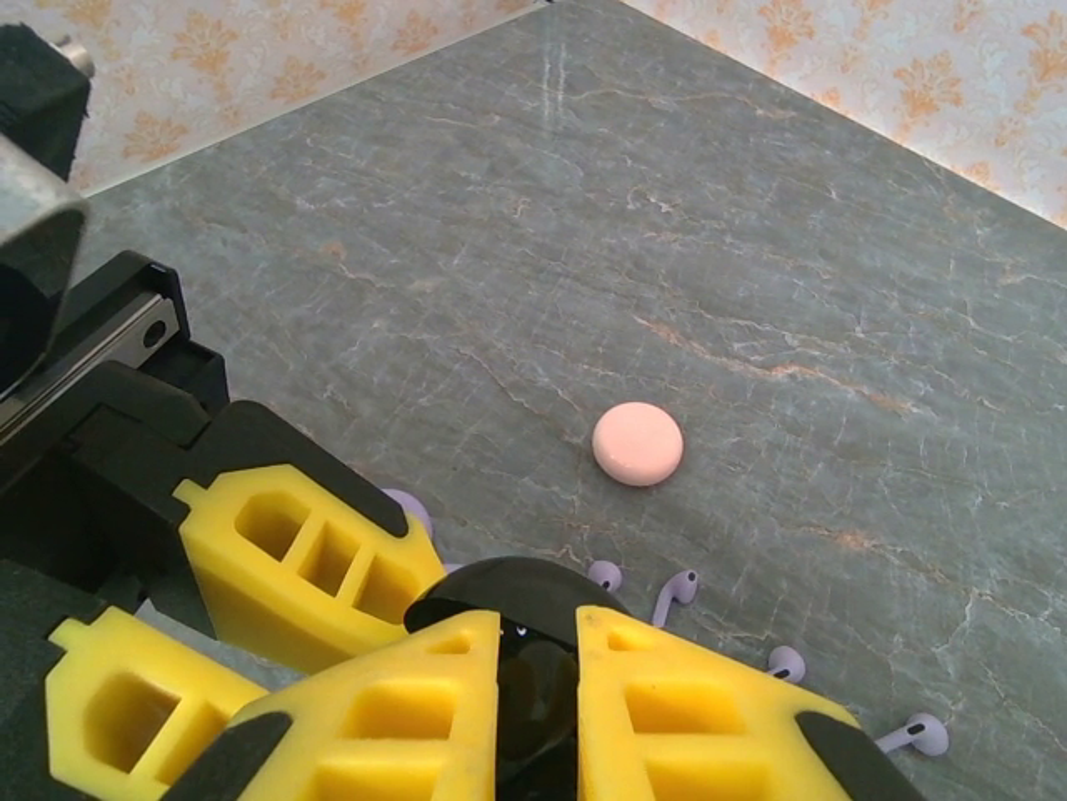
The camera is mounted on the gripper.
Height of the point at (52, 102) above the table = 27.7 cm
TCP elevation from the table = 22.7 cm
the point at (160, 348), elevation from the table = 21.4 cm
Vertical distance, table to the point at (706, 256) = 0.0 cm
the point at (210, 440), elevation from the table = 22.4 cm
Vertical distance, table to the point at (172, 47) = 3.9 cm
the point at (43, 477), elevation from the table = 22.7 cm
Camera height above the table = 32.3 cm
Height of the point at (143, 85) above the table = 1.9 cm
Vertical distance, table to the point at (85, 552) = 20.7 cm
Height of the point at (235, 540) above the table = 22.1 cm
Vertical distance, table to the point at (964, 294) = 0.0 cm
